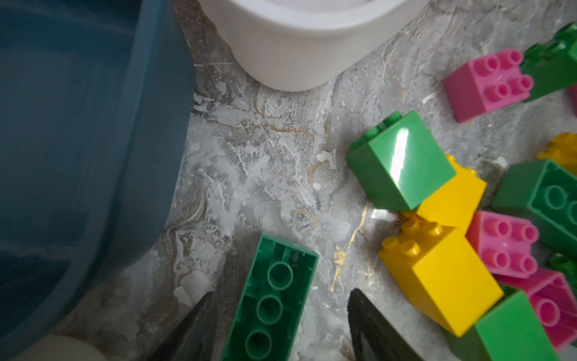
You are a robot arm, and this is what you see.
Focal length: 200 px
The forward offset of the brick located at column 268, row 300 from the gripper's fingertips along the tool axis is 1 centimetre.
